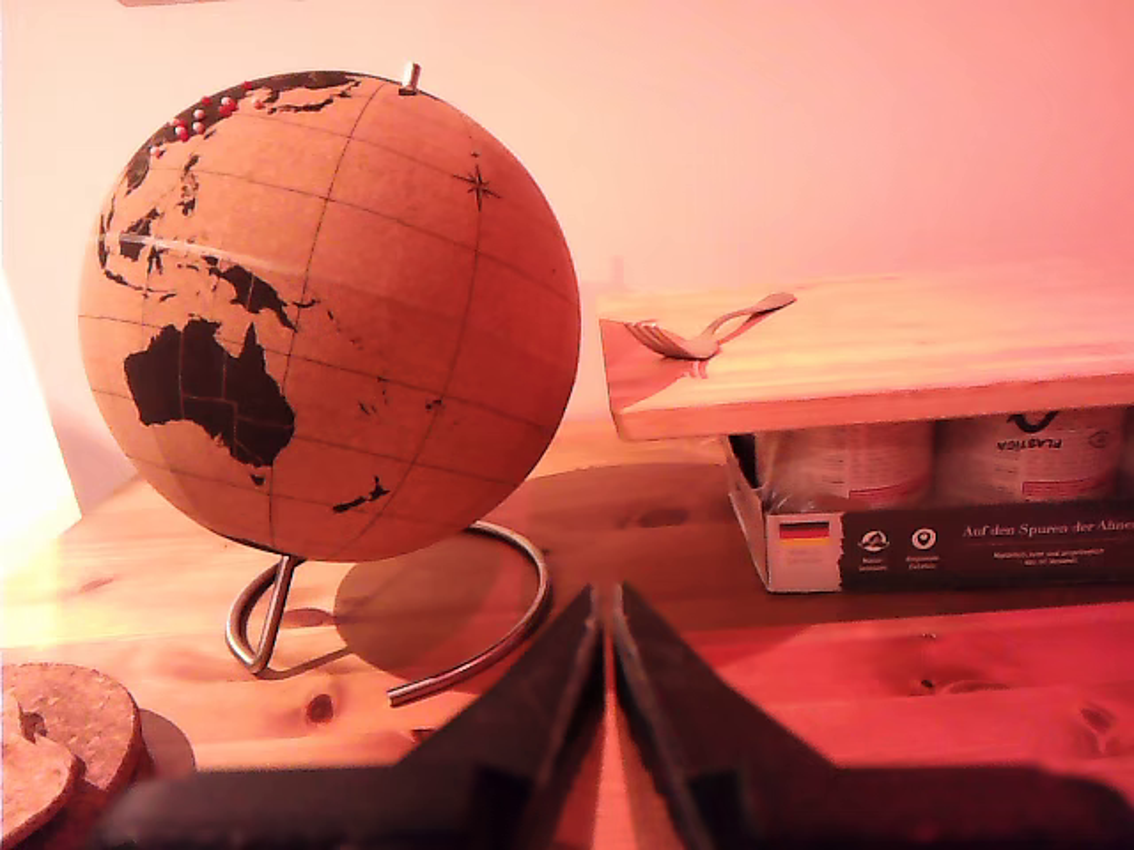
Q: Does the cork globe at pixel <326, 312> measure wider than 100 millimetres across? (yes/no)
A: yes
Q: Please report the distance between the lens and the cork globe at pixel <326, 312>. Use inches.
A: about 12.8 inches
